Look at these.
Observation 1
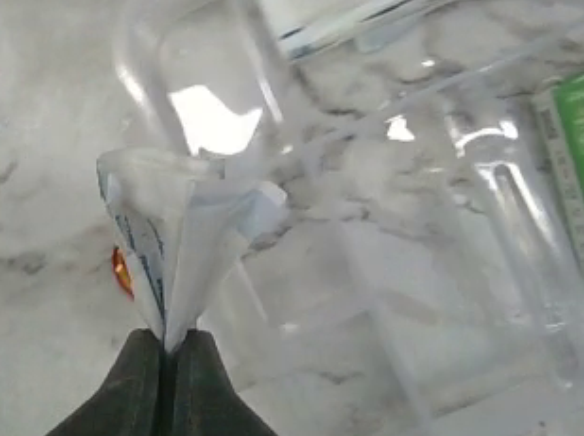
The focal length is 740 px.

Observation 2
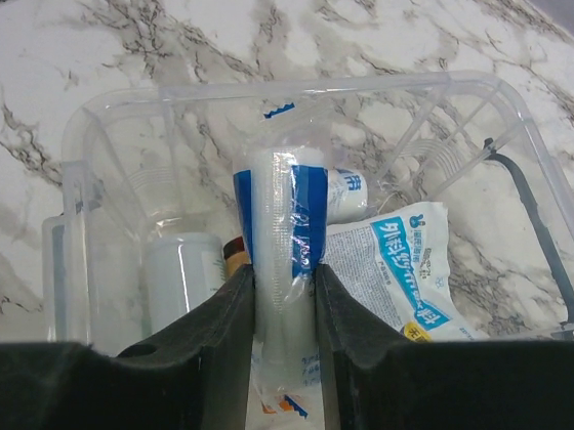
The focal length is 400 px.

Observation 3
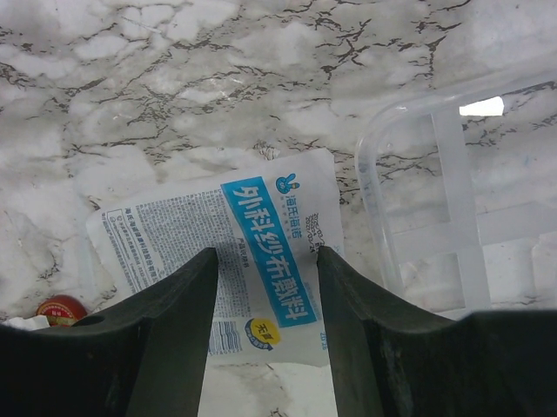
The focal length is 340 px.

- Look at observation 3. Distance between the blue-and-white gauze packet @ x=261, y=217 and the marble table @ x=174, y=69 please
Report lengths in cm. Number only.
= 7.5
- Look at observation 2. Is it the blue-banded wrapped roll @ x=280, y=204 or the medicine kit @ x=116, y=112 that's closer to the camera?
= blue-banded wrapped roll
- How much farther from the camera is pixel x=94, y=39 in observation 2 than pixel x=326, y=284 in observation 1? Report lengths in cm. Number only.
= 9.9
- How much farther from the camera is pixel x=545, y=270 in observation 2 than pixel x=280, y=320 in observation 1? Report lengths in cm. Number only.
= 8.5
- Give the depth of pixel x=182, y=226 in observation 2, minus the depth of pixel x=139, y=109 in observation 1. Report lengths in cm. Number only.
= 5.7
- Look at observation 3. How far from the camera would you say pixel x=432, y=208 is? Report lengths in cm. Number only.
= 15.2
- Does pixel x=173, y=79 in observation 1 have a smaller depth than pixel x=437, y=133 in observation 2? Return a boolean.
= true
